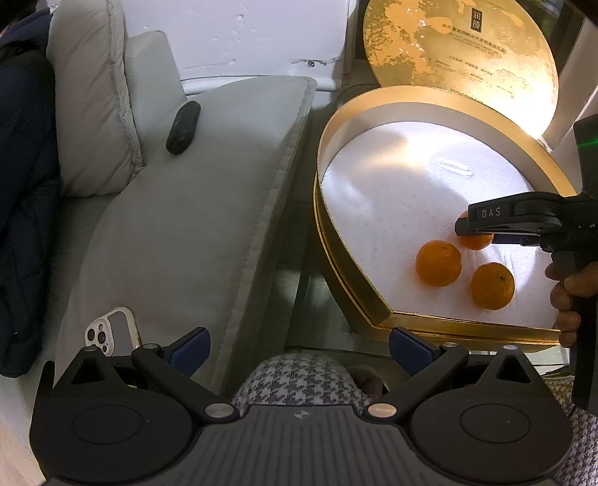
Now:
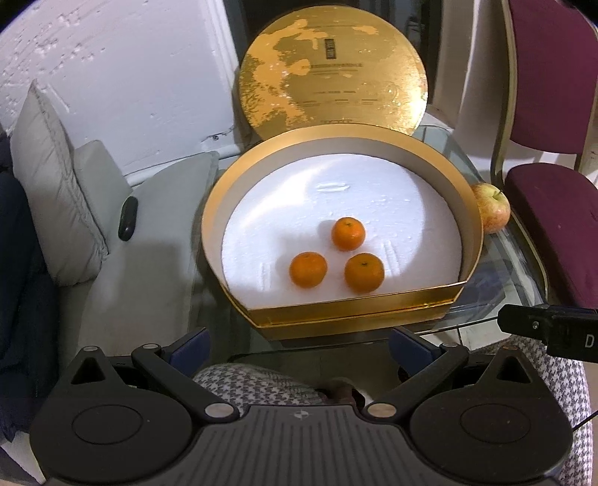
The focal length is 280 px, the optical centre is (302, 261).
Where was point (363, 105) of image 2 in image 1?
[496, 91]
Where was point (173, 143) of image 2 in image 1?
[255, 56]
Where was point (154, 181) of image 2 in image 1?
[225, 91]
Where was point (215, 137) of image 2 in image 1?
[311, 63]
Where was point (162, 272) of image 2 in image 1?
[223, 208]
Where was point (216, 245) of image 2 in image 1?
hidden
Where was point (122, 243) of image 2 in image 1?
[166, 157]
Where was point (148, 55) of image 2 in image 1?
out of view
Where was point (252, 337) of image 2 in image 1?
[334, 326]
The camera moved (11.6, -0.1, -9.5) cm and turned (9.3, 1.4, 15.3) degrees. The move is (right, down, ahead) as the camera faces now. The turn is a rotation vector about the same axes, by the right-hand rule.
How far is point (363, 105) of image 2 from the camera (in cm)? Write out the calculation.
Match in image 1: (496, 91)
Lens distortion: too large to triangulate
Estimated depth: about 45.3 cm
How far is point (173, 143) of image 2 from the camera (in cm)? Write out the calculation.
Match in image 1: (255, 56)
Lens distortion: too large to triangulate
Estimated depth: about 57.4 cm
